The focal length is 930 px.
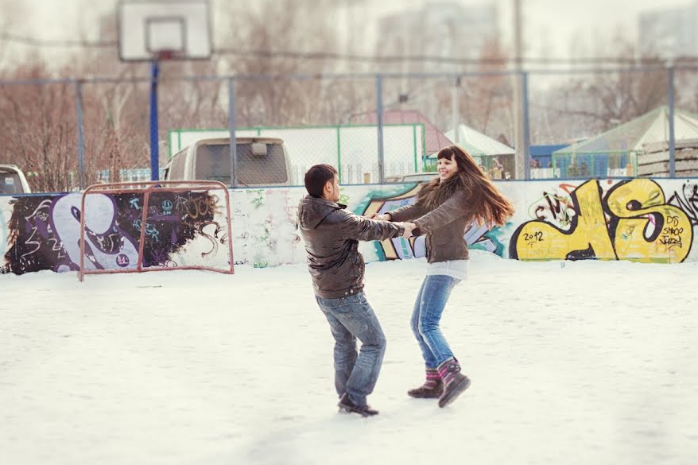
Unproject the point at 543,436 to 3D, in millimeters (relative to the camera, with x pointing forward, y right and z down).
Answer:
(4454, 928, 976)

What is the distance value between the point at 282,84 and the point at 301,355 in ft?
128

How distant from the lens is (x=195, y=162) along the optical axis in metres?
13.3

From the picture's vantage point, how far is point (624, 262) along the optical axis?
1319 centimetres

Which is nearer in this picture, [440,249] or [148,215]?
[440,249]

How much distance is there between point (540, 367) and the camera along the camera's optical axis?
6.15 metres

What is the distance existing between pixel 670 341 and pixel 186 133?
12.9 metres

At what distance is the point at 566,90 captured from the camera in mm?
45460

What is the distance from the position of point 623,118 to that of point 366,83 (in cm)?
1310

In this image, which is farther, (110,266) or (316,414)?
(110,266)

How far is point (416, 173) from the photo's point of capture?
13.5 m

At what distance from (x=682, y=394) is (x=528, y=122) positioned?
890 cm

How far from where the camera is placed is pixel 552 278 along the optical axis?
37.9 feet

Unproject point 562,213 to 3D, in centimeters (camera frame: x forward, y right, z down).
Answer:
(1349, 309, -28)

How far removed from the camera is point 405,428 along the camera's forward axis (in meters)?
4.71

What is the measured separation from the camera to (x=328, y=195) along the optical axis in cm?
492

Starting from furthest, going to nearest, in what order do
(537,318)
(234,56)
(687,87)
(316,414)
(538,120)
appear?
1. (687,87)
2. (234,56)
3. (538,120)
4. (537,318)
5. (316,414)

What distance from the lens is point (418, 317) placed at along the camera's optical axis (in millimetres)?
5319

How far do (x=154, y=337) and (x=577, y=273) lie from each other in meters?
6.38

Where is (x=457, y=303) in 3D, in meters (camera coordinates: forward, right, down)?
(9.51, 1.11, 0.72)

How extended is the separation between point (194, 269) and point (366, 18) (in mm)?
42457

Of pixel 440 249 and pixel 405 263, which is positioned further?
pixel 405 263

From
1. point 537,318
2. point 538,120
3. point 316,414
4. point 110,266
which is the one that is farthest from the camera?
point 538,120
